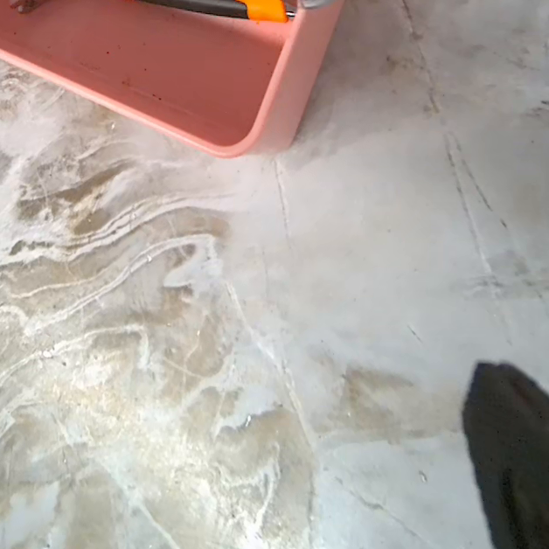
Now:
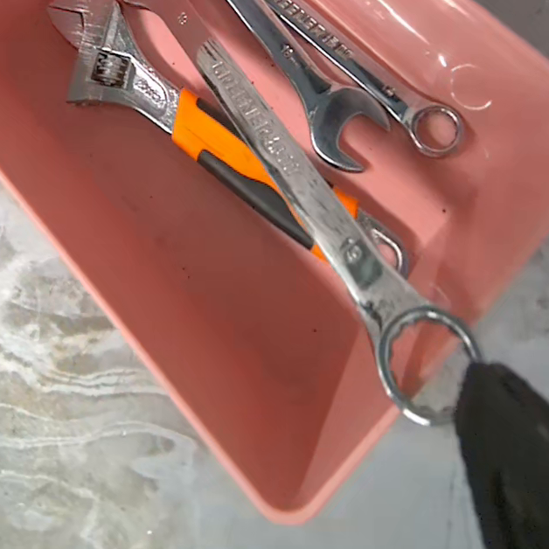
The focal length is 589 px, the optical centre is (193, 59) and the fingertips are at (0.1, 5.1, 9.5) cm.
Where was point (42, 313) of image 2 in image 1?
[49, 196]
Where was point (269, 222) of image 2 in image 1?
[206, 14]
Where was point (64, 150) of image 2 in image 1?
[23, 47]
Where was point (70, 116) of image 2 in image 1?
[18, 20]
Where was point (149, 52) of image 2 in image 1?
out of view
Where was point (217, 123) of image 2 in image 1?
out of view
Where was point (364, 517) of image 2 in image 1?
[383, 223]
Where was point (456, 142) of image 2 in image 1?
out of view
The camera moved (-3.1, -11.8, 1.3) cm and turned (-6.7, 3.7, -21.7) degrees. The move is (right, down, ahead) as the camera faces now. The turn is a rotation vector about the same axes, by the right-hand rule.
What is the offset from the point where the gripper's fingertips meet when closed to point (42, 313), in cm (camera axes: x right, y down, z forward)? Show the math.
Same point in image 1: (49, 196)
Lens distortion: small
Corrected for the turn = (49, 196) rotated by (6.7, -3.7, 21.7) degrees = (-17, 59)
Shift in y = 59 - 313 = -254 px
Pixels from centre = 59 - 59 = 0 px
Depth = (focal length * move down - pixels from centre * move ahead) / shift = (589 * (-11.8) - 0 * 1.3) / (-254) = (-6950.2 - 0) / (-254) = -6950.2 / (-254) = 27.4 cm
Right of the camera ~ -7.1 cm
Down from the camera ~ 11.0 cm
Offset = (right, down, depth) - fingertips = (-7.1, 11.0, 27.4) - (0.1, 5.1, 9.5) = (-7.2, 5.9, 17.9) cm
If I closed now, would that point be between the fingertips? no
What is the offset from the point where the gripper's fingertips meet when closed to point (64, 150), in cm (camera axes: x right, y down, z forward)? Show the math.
Same point in image 1: (23, 47)
Lens distortion: small
Corrected for the turn = (23, 47) rotated by (6.7, -3.7, 21.7) degrees = (9, -94)
Shift in y = -94 - 150 = -244 px
Pixels from centre = -94 - 59 = -153 px
Depth = (focal length * move down - pixels from centre * move ahead) / shift = (589 * (-11.8) - (-153) * 1.3) / (-244) = (-6950.2 - (-198.9)) / (-244) = -6751.3 / (-244) = 27.7 cm
Right of the camera ~ -6.1 cm
Down from the camera ~ 4.0 cm
Offset = (right, down, depth) - fingertips = (-6.1, 4.0, 27.7) - (0.1, 5.1, 9.5) = (-6.2, -1.1, 18.2) cm
If I closed now, would that point be between the fingertips? no
